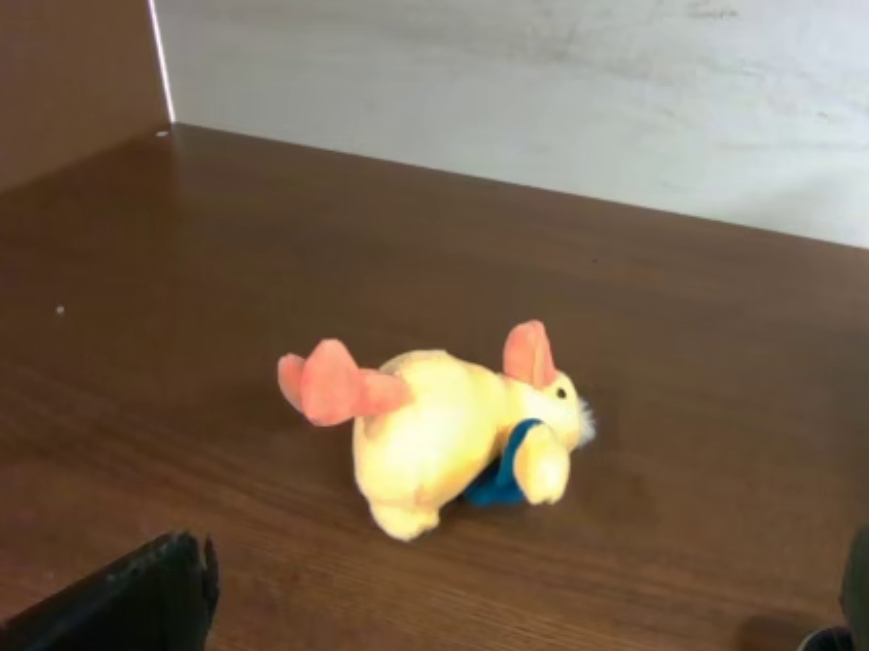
Question: The distance from the gripper fingertips to the yellow plush duck is what?
Answer: 18.6 centimetres.

